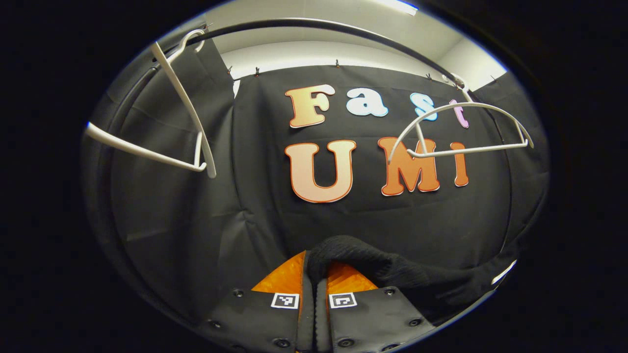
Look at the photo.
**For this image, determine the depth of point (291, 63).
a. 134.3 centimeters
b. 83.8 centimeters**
b. 83.8 centimeters

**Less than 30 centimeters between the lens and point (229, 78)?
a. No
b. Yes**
a. No

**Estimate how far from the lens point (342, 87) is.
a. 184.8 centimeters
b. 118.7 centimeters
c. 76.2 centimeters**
c. 76.2 centimeters

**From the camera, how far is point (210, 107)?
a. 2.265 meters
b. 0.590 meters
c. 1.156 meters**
b. 0.590 meters

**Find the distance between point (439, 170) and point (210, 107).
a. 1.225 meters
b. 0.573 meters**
a. 1.225 meters

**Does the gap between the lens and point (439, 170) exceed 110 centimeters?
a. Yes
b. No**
b. No

